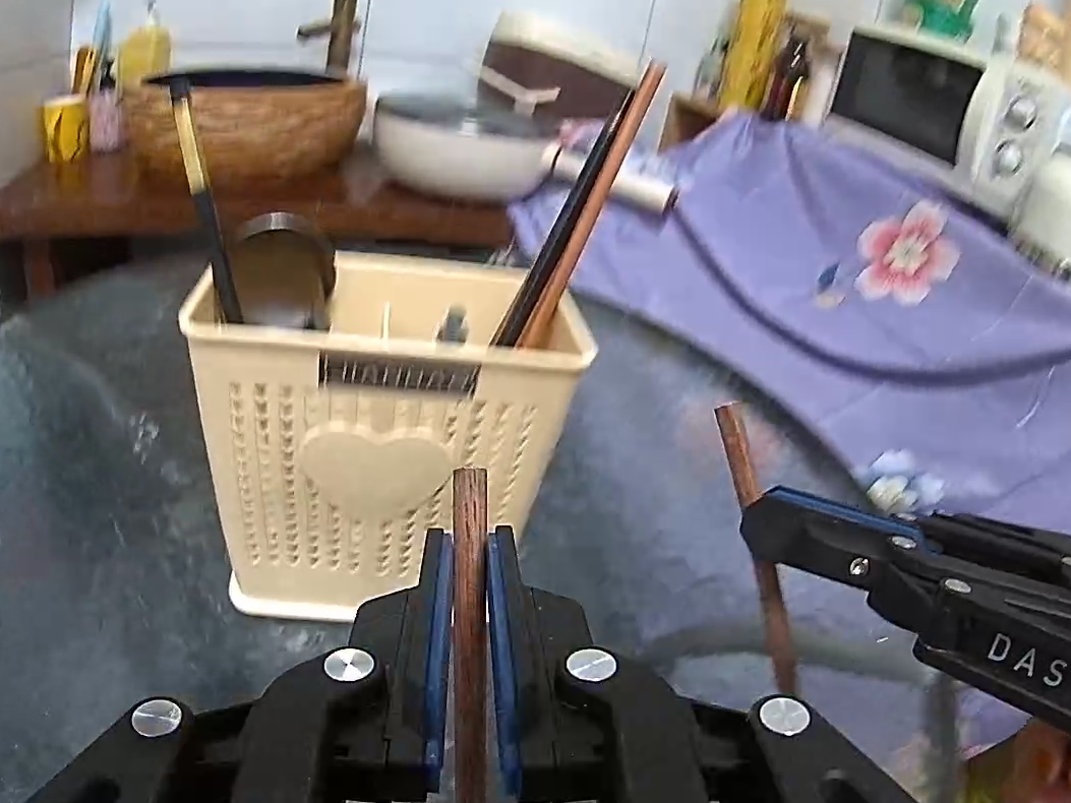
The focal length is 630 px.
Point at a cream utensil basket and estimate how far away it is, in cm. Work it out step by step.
Location: (340, 436)
Endpoints: (208, 456), (568, 405)
Size in the image = √((568 − 208)² + (456 − 405)²) = 364 px
Physical size ≈ 13.3 cm
Depth = focal length × physical size ÷ size in the image = 630 × 13.3 ÷ 364 = 23.0 cm
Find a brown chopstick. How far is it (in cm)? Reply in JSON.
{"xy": [747, 491], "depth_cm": 16.8}
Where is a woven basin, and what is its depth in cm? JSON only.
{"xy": [266, 124], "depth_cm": 72.7}
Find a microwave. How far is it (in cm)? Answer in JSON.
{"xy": [967, 120], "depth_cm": 64.3}
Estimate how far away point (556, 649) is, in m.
0.085
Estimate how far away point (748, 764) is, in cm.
6.1
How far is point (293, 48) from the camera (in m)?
1.030
